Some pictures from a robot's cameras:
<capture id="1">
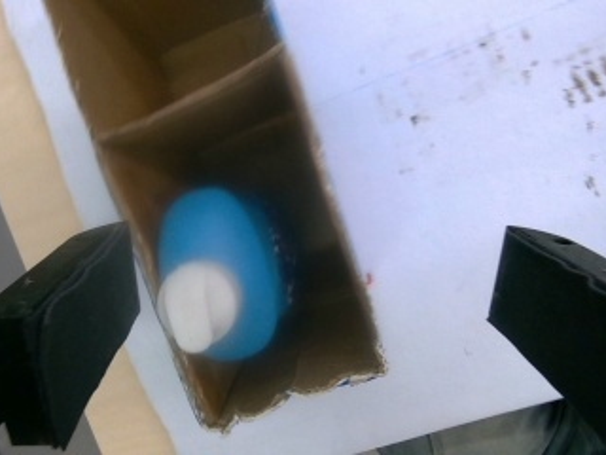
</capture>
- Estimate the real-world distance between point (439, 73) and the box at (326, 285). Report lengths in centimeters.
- approx. 19.4 centimeters
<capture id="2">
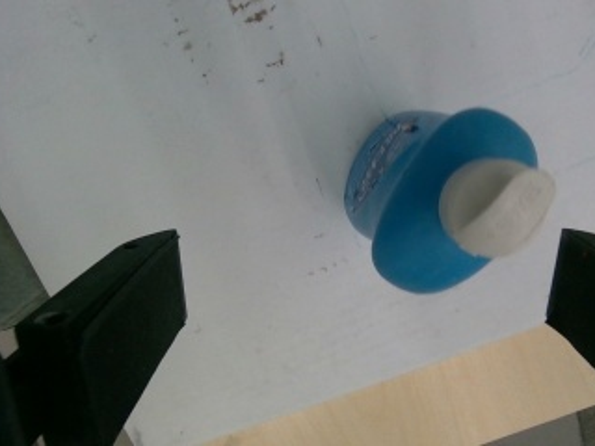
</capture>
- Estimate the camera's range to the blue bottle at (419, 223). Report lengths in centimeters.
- approx. 15.3 centimeters
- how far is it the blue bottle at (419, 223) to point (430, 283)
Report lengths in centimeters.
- approx. 3.3 centimeters
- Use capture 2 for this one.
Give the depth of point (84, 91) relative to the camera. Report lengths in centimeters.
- approx. 30.9 centimeters
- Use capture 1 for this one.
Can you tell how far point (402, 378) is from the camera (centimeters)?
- approx. 35.9 centimeters
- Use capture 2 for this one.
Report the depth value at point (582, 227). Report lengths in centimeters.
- approx. 31.5 centimeters
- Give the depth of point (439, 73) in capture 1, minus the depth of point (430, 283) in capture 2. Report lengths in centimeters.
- 16.4 centimeters
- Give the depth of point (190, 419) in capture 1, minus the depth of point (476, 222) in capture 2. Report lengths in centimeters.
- 24.9 centimeters
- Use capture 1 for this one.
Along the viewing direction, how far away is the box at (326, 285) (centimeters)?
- approx. 35.0 centimeters
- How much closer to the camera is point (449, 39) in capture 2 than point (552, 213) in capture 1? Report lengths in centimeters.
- 5.1 centimeters
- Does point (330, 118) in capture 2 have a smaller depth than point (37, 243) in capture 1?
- yes
